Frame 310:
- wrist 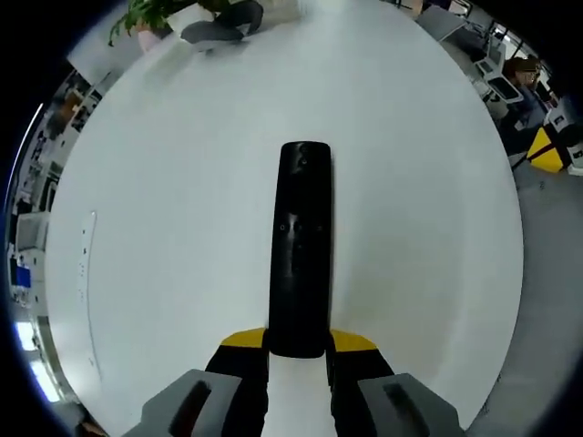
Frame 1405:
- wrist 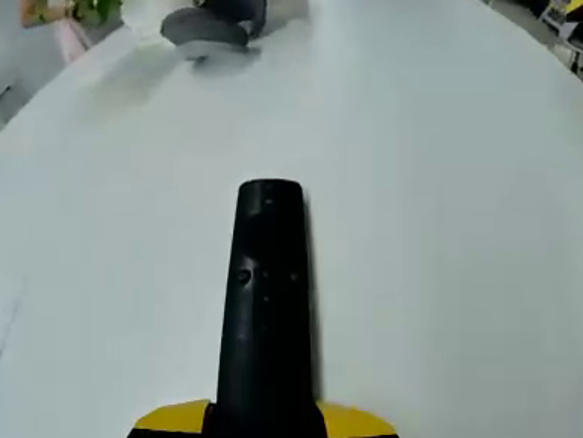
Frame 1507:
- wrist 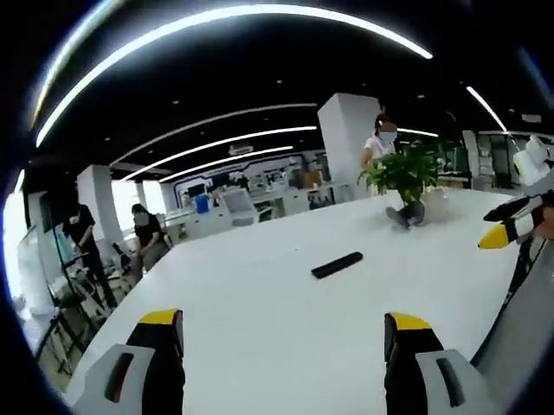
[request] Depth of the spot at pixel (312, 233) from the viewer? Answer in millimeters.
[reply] Approx. 764 mm.
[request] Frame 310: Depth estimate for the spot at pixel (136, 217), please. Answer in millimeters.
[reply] Approx. 145 mm.
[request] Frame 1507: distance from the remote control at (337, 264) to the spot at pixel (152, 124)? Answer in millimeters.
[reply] Approx. 3511 mm.
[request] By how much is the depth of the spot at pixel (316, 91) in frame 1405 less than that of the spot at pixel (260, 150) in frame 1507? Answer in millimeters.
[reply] 4526 mm.
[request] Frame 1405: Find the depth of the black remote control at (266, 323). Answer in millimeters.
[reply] Approx. 117 mm.
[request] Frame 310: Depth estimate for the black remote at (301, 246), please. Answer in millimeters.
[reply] Approx. 116 mm.
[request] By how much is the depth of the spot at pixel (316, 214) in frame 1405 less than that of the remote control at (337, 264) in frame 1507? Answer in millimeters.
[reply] 266 mm.
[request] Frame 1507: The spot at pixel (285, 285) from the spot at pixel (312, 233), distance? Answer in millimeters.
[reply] Approx. 370 mm.
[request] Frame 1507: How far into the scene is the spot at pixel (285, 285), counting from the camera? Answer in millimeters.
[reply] Approx. 428 mm.
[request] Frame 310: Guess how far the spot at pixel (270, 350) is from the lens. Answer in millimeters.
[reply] Approx. 105 mm.
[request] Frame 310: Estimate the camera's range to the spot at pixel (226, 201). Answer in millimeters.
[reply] Approx. 141 mm.
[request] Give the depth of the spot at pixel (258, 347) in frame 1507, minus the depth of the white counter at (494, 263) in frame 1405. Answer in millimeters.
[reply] 102 mm.
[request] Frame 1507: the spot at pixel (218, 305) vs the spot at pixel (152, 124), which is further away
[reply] The spot at pixel (152, 124).
